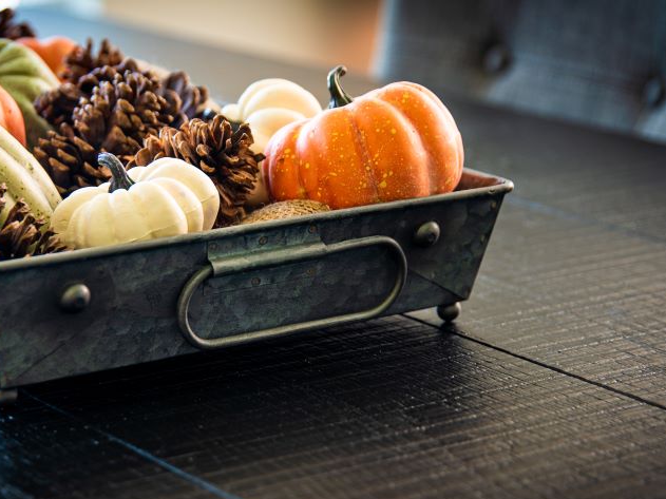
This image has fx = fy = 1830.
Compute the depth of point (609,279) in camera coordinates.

Its depth is about 1.01 m.

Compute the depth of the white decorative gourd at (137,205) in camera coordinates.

Its depth is about 0.82 m.

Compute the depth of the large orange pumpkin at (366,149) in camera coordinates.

Its depth is about 0.88 m.

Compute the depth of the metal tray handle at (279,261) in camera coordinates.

Its depth is about 0.82 m.

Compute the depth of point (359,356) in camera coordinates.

Its depth is about 0.87 m.

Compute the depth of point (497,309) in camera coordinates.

Its depth is about 0.95 m.

